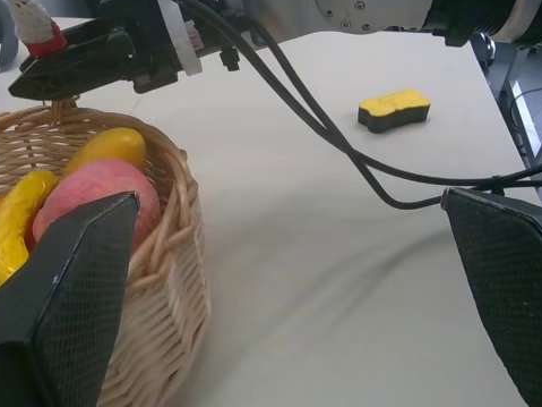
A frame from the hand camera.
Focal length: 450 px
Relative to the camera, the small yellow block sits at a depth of forty-three centimetres.
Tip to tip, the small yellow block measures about seven centimetres.
